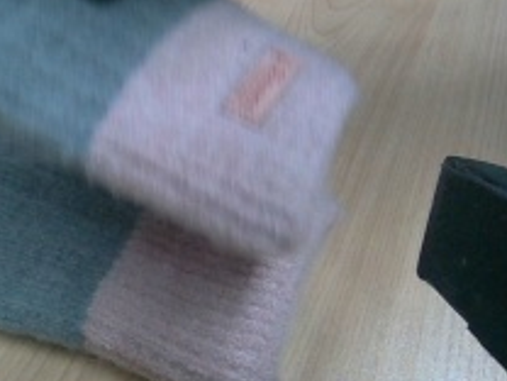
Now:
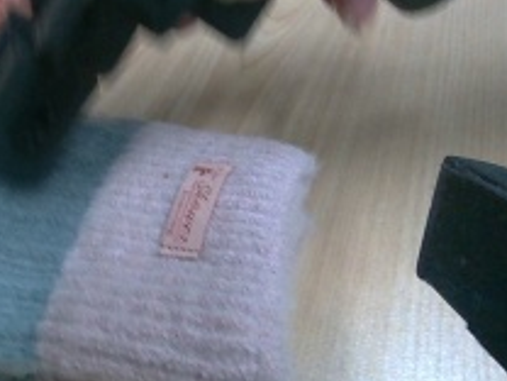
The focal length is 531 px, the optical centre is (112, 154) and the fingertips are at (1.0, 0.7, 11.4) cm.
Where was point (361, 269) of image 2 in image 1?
[398, 274]
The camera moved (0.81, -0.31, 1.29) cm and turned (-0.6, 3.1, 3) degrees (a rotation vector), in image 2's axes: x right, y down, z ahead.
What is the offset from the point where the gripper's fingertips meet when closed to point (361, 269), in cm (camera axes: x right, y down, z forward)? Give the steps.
In image 1: (398, 274)
Lens distortion: small
With the camera's turn undone = (398, 274) rotated by (0.6, -3.1, -3) degrees = (367, 251)
Parallax in y = 251 - 269 = -18 px
Pixels from centre = 251 - 154 = 97 px
Depth = (focal length * move down - pixels from centre * move ahead) / parallax = (531 * (-0.31) - 97 * 1.29) / (-18) = (-164.61 - 125.13) / (-18) = -289.74 / (-18) = 16.1 cm
Right of the camera = (x - centre x) * depth / focal length = (361 - 112) * 16.1 / 531 = 7.5 cm
Down from the camera = (y - centre y) * depth / focal length = (269 - 154) * 16.1 / 531 = 3.5 cm
From the fingertips = (right, down, depth) - fingertips = (7.5, 3.5, 16.1) - (1.0, 0.7, 11.4) = (6.5, 2.8, 4.7) cm
Between the fingers? no
